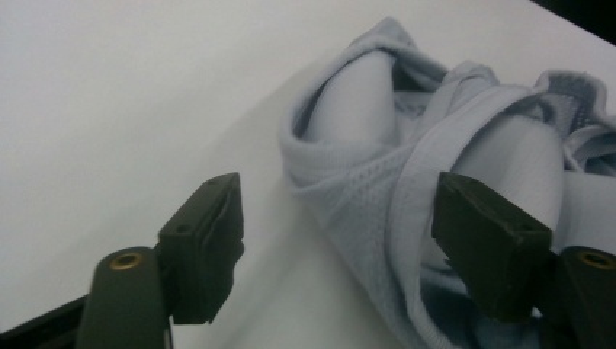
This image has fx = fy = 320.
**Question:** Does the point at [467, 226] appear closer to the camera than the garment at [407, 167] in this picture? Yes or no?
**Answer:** yes

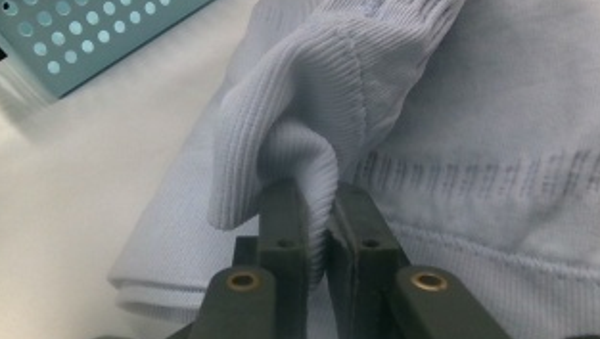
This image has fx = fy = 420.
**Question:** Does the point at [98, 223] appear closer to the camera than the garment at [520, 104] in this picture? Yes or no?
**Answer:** no

